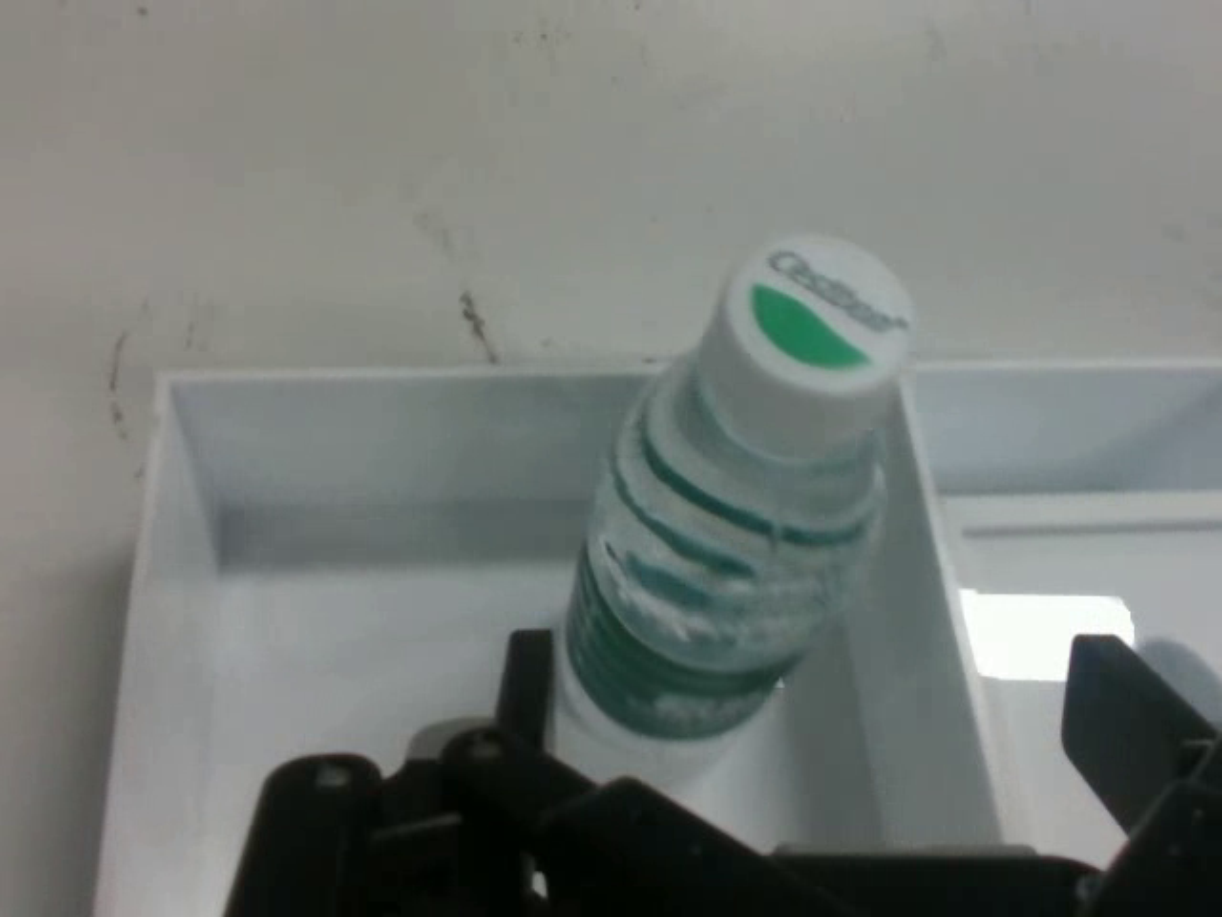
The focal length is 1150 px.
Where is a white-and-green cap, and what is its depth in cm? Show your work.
Location: (804, 348)
Endpoints: (760, 452), (851, 245)
Size in the image = sqrt((851 - 760)^2 + (452 - 245)^2) = 226 px
True size ≈ 4.1 cm
Depth = focal length * true size / size in the image = 1150 * 4.1 / 226 = 20.9 cm
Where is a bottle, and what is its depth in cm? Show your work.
Location: (736, 516)
Endpoints: (614, 445), (872, 535)
Size in the image = sqrt((872 - 614)^2 + (535 - 445)^2) = 273 px
True size ≈ 5.9 cm
Depth = focal length * true size / size in the image = 1150 * 5.9 / 273 = 24.9 cm
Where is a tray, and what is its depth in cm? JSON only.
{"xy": [354, 530], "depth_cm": 36.0}
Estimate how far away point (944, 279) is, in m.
0.436
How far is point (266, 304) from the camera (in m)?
0.397
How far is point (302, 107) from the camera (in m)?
0.439
